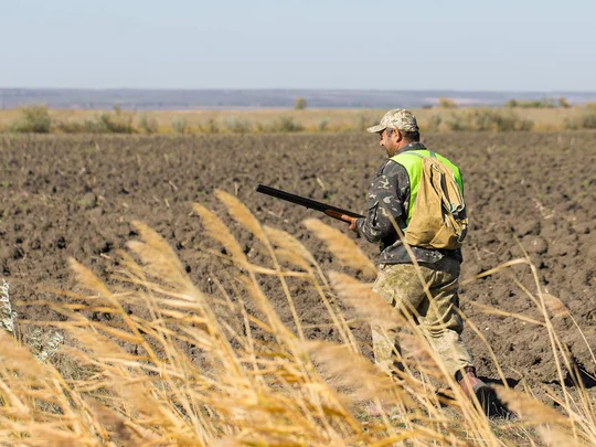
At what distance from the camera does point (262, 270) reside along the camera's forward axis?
2268 mm

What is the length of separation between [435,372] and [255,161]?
20.1 m

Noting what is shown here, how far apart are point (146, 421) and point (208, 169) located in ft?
59.4

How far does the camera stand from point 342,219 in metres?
5.54

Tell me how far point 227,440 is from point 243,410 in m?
0.13

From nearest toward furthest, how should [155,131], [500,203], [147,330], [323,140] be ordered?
[147,330] → [500,203] → [323,140] → [155,131]

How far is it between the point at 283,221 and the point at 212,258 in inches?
111

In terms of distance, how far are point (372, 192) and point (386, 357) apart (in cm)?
96

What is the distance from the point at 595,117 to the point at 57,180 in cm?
3598

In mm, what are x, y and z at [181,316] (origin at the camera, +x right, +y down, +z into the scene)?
(-300, 239, 2296)

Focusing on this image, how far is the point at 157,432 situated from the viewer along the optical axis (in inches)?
102

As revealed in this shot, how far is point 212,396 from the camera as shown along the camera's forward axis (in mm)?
2332

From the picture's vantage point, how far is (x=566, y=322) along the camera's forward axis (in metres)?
7.43

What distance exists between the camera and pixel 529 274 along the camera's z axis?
930 centimetres

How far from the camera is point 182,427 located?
222cm

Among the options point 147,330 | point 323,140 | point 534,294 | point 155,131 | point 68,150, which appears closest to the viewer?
point 147,330

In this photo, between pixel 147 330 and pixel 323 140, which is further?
pixel 323 140

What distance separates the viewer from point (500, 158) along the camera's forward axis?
23470 mm

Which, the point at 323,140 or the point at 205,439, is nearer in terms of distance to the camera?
the point at 205,439

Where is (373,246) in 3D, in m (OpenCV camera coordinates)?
(0.94, 0.29, 11.02)

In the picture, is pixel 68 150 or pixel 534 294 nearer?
pixel 534 294

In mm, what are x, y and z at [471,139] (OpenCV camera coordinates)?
(6479, -3127, 33101)

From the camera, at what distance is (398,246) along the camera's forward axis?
514cm
